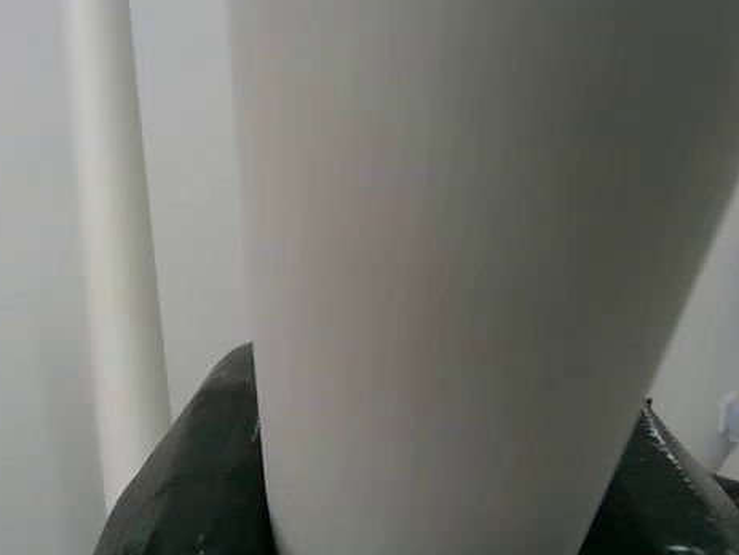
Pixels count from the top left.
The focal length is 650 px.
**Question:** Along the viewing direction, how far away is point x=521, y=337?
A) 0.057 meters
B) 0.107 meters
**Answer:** A

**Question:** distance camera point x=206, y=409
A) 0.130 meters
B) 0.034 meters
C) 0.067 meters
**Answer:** C

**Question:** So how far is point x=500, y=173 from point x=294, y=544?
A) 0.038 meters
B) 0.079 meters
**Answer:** A

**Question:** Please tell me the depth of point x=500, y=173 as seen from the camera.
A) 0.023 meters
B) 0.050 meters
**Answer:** B

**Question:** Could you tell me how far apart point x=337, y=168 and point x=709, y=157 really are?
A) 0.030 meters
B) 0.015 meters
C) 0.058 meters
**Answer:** A

